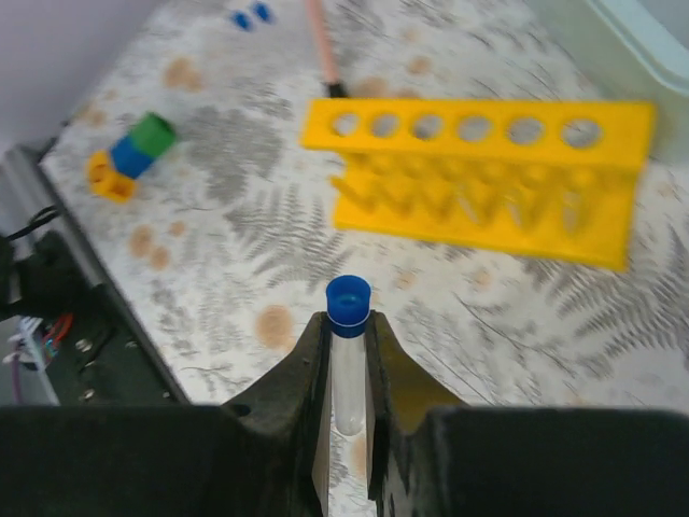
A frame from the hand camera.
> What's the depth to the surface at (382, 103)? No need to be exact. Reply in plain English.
About 13 in.
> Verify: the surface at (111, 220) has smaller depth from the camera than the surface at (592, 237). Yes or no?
No.
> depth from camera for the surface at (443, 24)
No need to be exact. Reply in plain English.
Estimated at 17 in.
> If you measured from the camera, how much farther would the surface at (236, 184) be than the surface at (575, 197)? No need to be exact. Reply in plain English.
It's 6 in deeper.
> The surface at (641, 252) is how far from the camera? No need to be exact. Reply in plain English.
It's about 12 in away.
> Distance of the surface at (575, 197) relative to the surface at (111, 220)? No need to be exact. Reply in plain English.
20 in
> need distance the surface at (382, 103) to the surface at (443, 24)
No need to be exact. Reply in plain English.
Around 7 in.
